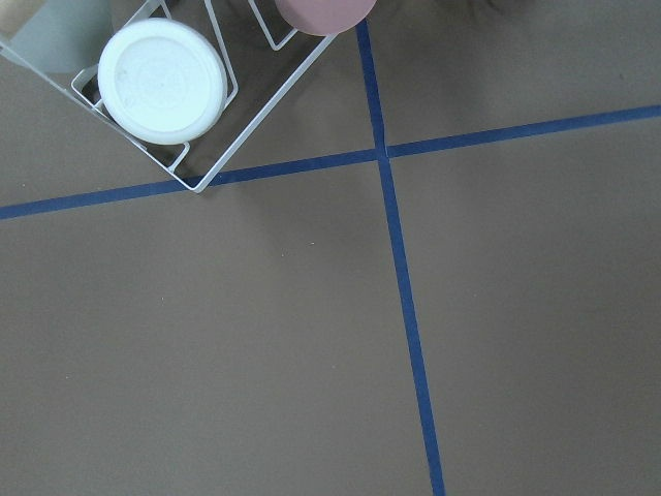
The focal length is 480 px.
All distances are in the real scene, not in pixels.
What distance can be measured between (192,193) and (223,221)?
0.111 ft

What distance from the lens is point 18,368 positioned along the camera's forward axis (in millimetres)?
385

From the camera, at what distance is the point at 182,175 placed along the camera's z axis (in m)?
0.389

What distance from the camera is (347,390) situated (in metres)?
0.387

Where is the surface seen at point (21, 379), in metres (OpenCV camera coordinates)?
(-0.249, 0.104, 0.385)

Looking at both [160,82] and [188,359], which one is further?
[188,359]

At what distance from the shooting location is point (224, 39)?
1.287 ft

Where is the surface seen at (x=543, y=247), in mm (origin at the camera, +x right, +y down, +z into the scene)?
(173, -3, 391)

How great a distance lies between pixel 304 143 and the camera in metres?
0.393

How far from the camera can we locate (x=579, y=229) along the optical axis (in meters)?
0.392

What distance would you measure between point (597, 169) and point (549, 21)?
0.129 meters

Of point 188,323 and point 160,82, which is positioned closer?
point 160,82

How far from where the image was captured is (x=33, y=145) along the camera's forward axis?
391mm

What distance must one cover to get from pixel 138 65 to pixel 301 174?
179 mm

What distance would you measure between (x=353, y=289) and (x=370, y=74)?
6.96 inches

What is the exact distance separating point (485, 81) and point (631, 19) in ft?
0.440

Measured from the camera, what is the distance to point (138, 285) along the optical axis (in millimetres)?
388

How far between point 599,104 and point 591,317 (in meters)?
0.175

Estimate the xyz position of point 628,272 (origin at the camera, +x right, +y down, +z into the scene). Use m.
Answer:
(0.243, 0.017, 0.391)

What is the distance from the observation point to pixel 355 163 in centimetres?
39.3

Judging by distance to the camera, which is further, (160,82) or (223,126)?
(223,126)
